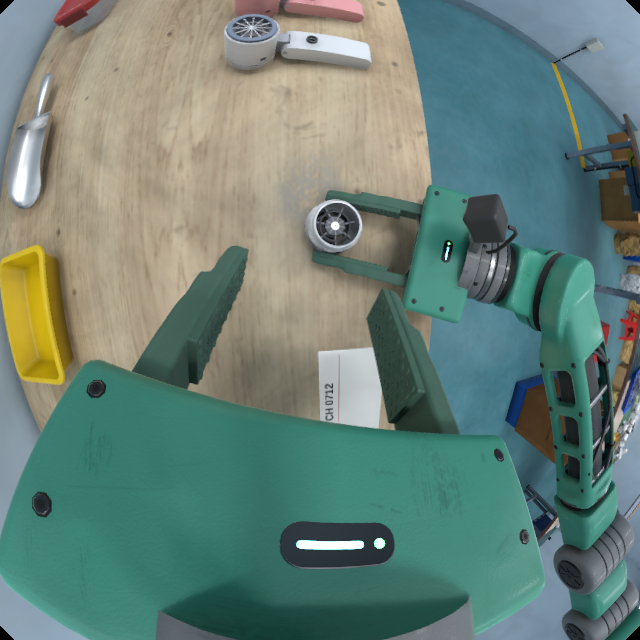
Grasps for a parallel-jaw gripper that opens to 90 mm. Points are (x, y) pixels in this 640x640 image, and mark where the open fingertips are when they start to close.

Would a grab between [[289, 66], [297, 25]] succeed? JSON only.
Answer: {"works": true}

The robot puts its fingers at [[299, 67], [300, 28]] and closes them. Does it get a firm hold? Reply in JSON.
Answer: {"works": true}

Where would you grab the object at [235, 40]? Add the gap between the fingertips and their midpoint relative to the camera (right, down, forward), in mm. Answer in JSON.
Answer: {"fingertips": [[281, 27], [301, 66]], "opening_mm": 77, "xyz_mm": [-32, -304, 181]}

